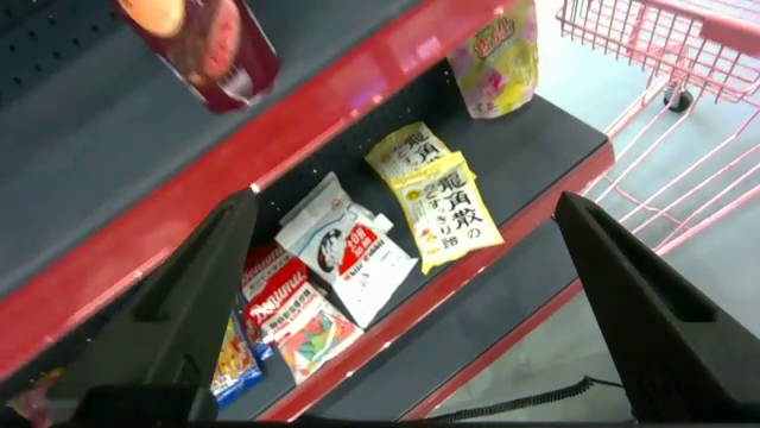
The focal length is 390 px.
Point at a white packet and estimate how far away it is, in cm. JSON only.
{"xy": [349, 253], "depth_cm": 63.6}
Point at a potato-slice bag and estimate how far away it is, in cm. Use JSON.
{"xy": [453, 226], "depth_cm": 62.3}
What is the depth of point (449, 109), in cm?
77.1
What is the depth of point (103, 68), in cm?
40.5
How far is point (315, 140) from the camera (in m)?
0.290
